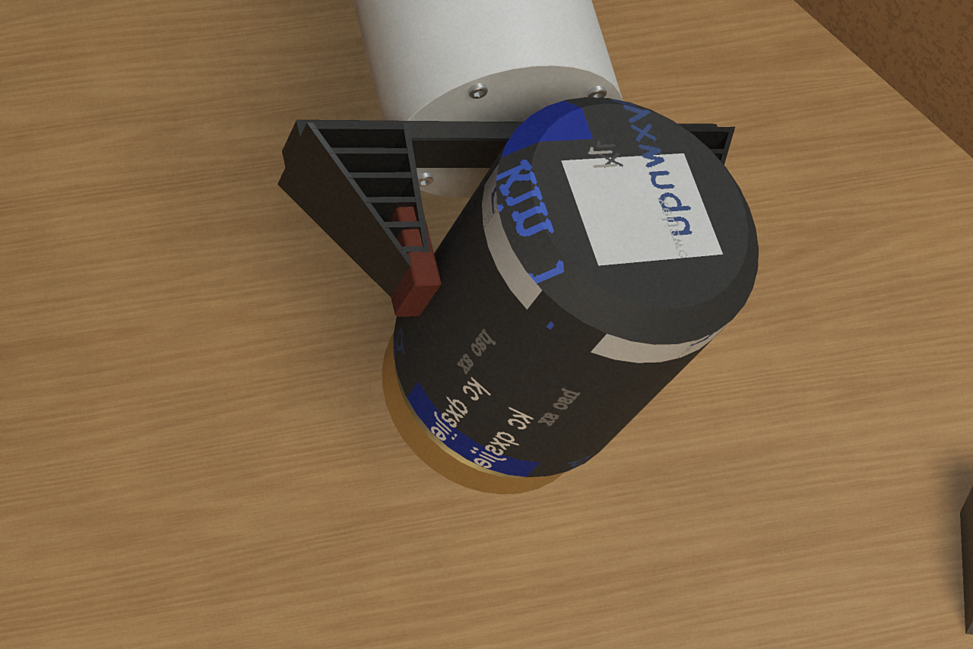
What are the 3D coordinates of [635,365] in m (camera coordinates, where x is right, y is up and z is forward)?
(0.034, -0.009, 0.391)

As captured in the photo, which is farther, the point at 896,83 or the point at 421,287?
the point at 896,83

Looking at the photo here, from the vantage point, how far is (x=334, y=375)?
636mm

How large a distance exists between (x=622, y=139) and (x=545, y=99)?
0.05 m

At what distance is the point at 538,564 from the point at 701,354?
0.10 metres

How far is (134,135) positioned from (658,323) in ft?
1.23

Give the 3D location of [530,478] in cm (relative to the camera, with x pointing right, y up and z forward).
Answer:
(1.2, -4.1, 45.2)

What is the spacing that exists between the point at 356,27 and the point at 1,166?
0.520 feet

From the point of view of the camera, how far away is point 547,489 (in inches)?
23.98

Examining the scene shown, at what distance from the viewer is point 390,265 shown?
420 mm

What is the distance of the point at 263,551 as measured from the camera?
59.8 cm

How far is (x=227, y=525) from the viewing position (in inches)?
23.76

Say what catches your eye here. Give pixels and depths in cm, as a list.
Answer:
- jar [568, 295]: 37.7 cm

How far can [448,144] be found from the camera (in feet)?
1.44

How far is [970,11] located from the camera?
2.102 ft

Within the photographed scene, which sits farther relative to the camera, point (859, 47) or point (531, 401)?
point (859, 47)

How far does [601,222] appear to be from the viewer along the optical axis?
385mm

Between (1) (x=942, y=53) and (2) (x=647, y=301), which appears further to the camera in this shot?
(1) (x=942, y=53)
